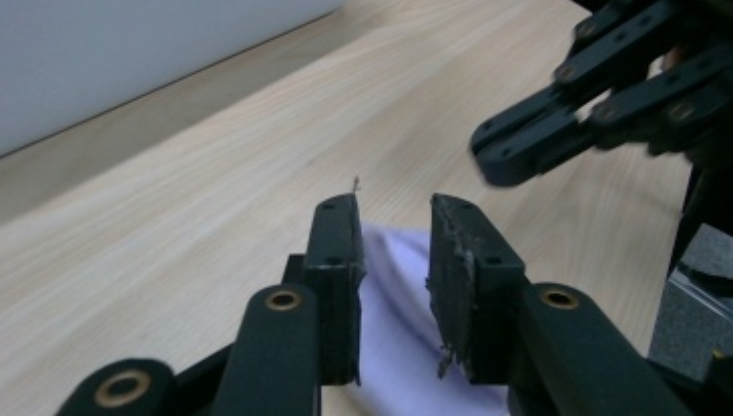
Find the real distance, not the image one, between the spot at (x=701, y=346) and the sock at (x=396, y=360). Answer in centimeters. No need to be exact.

~136 cm

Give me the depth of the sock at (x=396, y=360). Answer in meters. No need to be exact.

~0.18 m

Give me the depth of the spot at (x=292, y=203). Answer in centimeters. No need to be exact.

~21 cm

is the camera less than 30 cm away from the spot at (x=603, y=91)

yes

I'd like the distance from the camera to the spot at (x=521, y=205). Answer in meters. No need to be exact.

~0.26 m

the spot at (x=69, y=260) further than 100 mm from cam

yes

